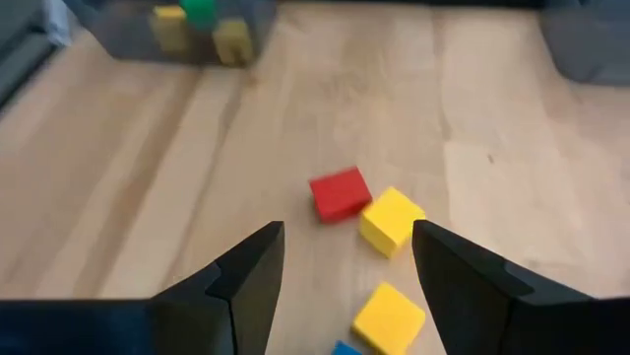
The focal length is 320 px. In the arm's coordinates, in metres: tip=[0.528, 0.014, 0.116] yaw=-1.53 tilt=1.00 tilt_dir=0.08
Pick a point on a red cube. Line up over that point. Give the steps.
Red cube: pixel (340, 193)
Where the gripper would land: (344, 316)
Offset right in the picture ≈ 0.000 m
Offset up in the picture ≈ 0.075 m
Picture right, in the arm's axes = (cos(yaw), sin(yaw)) = (cos(-1.53), sin(-1.53)) = (0.041, -0.999)
Picture up, in the arm's axes = (-sin(yaw), cos(yaw)) = (0.999, 0.041)
Move = offset right * picture right + offset up * picture up = 0.000 * (0.041, -0.999) + 0.075 * (0.999, 0.041) = (0.075, 0.003) m
Target = tip + move = (0.528, 0.014) + (0.075, 0.003) = (0.603, 0.017) m
Distance to move = sqrt(0.075^2 + 0.003^2) = 0.075 m
Lined up before the move (within 0.02 m)? 0.075 >= 0.02, so no
